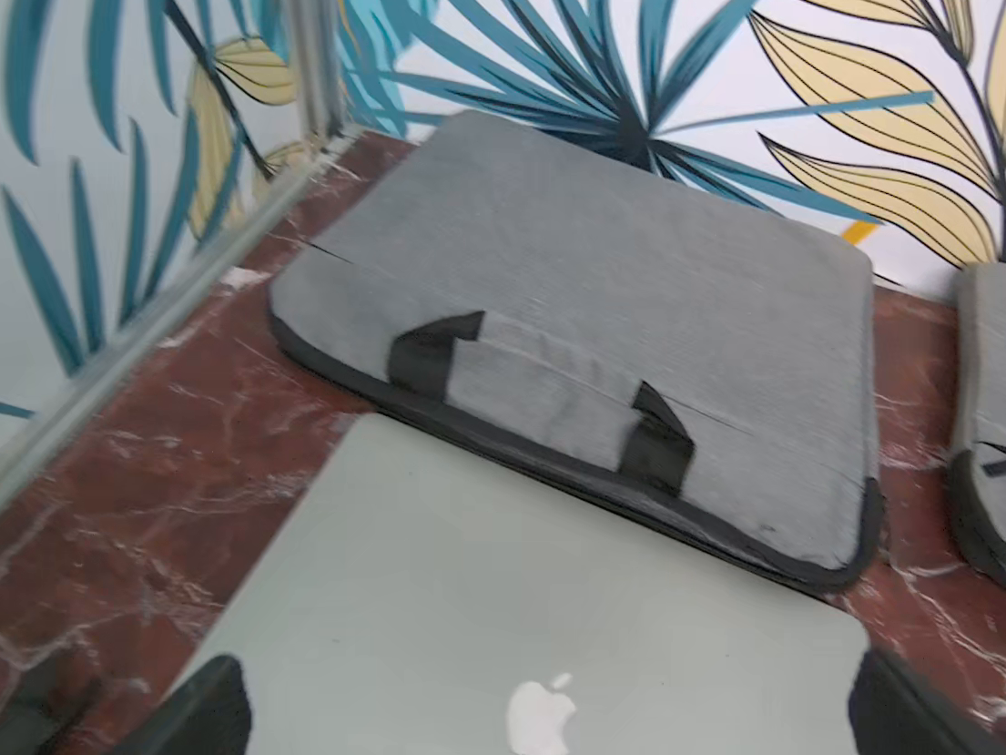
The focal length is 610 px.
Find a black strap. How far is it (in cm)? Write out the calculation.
Location: (656, 449)
Edge pixels: (644, 483), (669, 408)
Apparent size = sqrt((669 - 644)^2 + (483 - 408)^2) = 79 px
Physical size ≈ 4.4 cm
Distance from the camera = focal length * physical size / apparent size = 610 * 4.4 / 79 = 34.0 cm
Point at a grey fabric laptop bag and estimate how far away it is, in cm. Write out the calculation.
Location: (590, 320)
Edge pixels: (348, 212), (875, 438)
Apparent size = sqrt((875 - 348)^2 + (438 - 212)^2) = 573 px
Physical size ≈ 39.4 cm
Distance from the camera = focal length * physical size / apparent size = 610 * 39.4 / 573 = 41.9 cm
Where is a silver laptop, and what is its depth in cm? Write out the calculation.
Location: (535, 696)
Edge pixels: (202, 646), (866, 646)
Apparent size = 866 - 202 = 664 px
Physical size ≈ 32.8 cm
Distance from the camera = focal length * physical size / apparent size = 610 * 32.8 / 664 = 30.1 cm
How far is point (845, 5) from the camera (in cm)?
45.8
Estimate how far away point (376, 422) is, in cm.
36.8
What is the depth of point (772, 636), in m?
0.318
